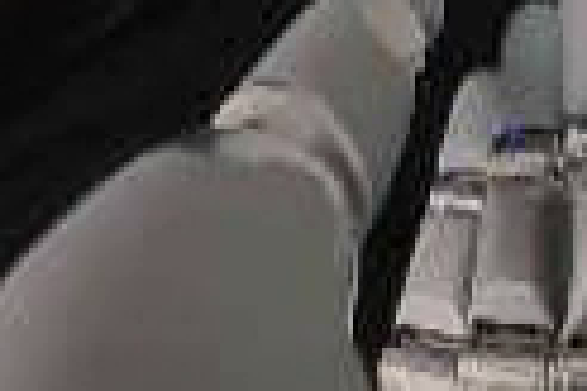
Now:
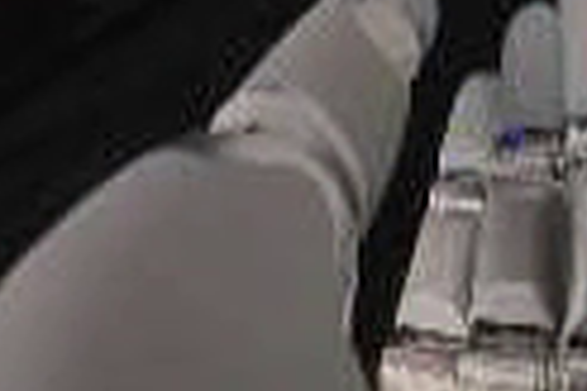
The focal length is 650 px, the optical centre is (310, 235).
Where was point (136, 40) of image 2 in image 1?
[140, 44]
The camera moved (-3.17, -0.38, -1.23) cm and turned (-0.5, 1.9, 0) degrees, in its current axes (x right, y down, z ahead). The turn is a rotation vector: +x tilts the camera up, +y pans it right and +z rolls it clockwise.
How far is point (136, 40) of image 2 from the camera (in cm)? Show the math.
In image 1: (140, 44)
Lens distortion: too large to triangulate
Depth by eye ≈ 125.7 cm
